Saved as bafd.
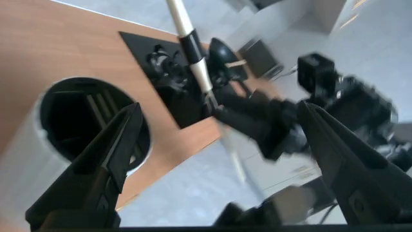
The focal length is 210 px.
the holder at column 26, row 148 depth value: 21.6cm.
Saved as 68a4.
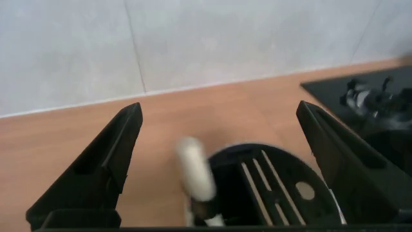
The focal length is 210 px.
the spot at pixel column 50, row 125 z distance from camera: 52.5cm.
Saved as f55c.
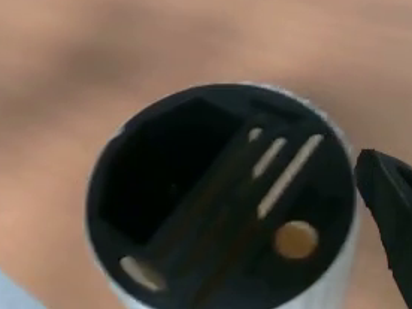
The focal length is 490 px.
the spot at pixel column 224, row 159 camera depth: 27.2cm.
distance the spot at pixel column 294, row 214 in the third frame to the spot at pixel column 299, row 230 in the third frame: 0.9cm.
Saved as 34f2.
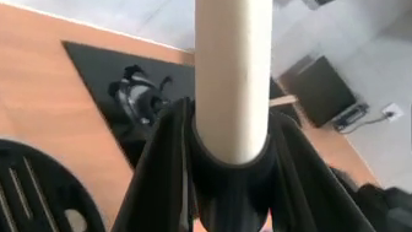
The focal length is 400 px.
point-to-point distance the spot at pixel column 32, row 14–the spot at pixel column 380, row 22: 156.6cm.
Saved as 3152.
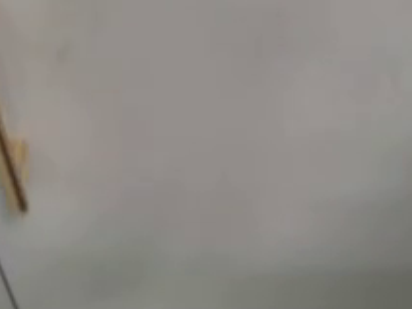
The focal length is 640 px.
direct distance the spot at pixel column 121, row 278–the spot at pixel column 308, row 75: 22.9cm.
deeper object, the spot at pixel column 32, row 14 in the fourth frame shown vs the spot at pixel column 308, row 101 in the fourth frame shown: The spot at pixel column 308, row 101 in the fourth frame shown.
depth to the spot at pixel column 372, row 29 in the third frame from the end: 58.9cm.
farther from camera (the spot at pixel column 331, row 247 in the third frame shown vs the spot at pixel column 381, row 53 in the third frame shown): The spot at pixel column 381, row 53 in the third frame shown.
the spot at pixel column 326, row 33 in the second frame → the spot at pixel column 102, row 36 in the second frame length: 74.3cm.
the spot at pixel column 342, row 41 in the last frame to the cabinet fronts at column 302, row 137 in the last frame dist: 6.9cm.
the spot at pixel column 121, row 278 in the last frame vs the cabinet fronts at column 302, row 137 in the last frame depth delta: 11.5cm.
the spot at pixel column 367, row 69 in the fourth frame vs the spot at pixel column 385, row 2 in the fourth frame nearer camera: The spot at pixel column 385, row 2 in the fourth frame.
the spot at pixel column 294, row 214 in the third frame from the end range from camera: 24.9cm.
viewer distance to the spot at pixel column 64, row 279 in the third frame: 46.9cm.
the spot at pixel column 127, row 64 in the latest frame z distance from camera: 29.8cm.
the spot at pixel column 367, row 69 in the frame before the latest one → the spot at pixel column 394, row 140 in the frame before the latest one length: 36.6cm.
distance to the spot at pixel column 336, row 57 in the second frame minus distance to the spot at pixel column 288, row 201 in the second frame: 65.6cm.
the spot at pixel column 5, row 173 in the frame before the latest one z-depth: 24.3cm.
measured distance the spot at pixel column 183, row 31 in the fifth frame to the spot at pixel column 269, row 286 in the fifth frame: 25.8cm.
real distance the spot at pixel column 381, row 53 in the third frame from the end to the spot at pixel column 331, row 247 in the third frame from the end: 38.6cm.
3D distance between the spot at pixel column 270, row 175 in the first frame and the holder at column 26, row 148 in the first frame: 224.3cm.
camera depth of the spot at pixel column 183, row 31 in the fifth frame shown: 28.5cm.
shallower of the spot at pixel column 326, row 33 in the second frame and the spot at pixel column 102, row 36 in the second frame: The spot at pixel column 102, row 36 in the second frame.
